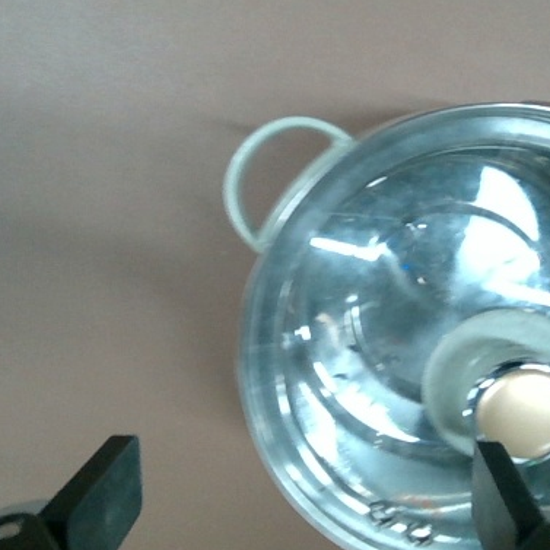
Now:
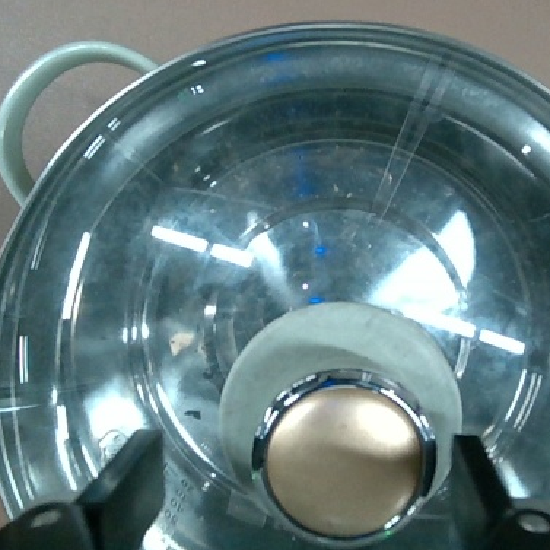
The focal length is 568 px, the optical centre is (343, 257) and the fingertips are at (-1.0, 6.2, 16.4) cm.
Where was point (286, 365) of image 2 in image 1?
[475, 356]
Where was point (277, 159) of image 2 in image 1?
[400, 182]
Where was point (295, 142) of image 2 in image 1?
[414, 169]
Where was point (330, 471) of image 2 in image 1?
[519, 422]
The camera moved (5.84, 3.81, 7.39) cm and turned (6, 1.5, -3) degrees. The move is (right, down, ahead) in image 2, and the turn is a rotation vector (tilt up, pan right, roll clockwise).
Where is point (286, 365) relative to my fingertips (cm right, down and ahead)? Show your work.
Same point in image 1: (475, 356)
Lens distortion: small
Corrected for the turn = (475, 356) rotated by (-6, -1.5, 3) degrees = (455, 424)
Parallax in x = 455 - 286 = 169 px
Pixels from centre = 455 - 343 = 112 px
Depth = (focal length · move right - pixels from centre · move ahead) / parallax = (568 · 5.84 - 112 · 7.39) / 169 = (3317.12 - 827.68) / 169 = 2489.44 / 169 = 14.7 cm
Right of the camera = (x - centre x) · depth / focal length = (286 - 343) · 14.7 / 568 = -1.5 cm
Down from the camera = (y - centre y) · depth / focal length = (365 - 257) · 14.7 / 568 = 2.8 cm
Offset = (right, down, depth) - fingertips = (-1.5, 2.8, 14.7) - (-1.0, 6.2, 16.4) = (-0.5, -3.4, -1.7) cm
Between the fingers? no
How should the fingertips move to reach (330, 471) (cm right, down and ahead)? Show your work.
Same point in image 1: (519, 422)
Lens distortion: small
Corrected for the turn = (519, 422) rotated by (-6, -1.5, 3) degrees = (498, 496)
Parallax in x = 498 - 330 = 168 px
Pixels from centre = 498 - 343 = 155 px
Depth = (focal length · move right - pixels from centre · move ahead) / parallax = (568 · 5.84 - 155 · 7.39) / 168 = (3317.12 - 1145.45) / 168 = 2171.67 / 168 = 12.9 cm
Right of the camera = (x - centre x) · depth / focal length = (330 - 343) · 12.9 / 568 = -0.3 cm
Down from the camera = (y - centre y) · depth / focal length = (471 - 257) · 12.9 / 568 = 4.9 cm
Offset = (right, down, depth) - fingertips = (-0.3, 4.9, 12.9) - (-1.0, 6.2, 16.4) = (0.7, -1.3, -3.5) cm
Between the fingers? maybe
